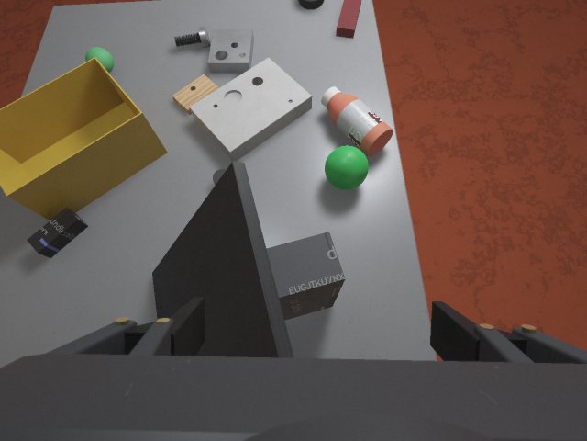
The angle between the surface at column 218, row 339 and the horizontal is 54°.
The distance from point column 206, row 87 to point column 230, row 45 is 3.4 in.
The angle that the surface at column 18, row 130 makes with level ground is 90°.
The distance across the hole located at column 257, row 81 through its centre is 0.7 in.
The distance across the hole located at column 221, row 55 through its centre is 0.8 in.
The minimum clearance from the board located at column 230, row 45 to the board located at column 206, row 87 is 0.6 in.
